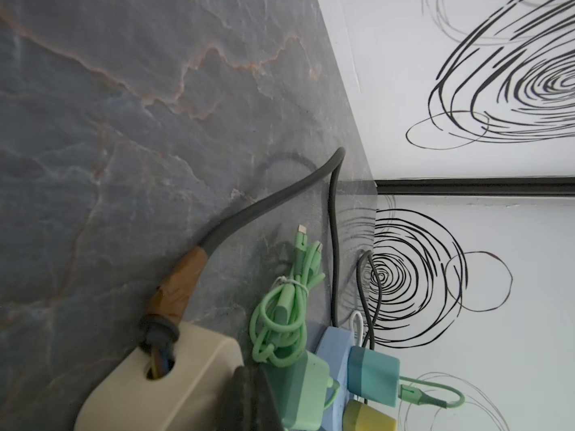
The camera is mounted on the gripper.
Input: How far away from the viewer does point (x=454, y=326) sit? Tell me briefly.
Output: Its depth is about 64.8 centimetres.
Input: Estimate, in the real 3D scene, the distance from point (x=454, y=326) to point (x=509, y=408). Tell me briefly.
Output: Roughly 15.4 centimetres.
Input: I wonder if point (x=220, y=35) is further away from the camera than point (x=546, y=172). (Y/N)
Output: N
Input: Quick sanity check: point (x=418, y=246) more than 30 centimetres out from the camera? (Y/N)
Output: Y
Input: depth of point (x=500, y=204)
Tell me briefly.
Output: The camera is 67.2 centimetres from point (x=500, y=204).
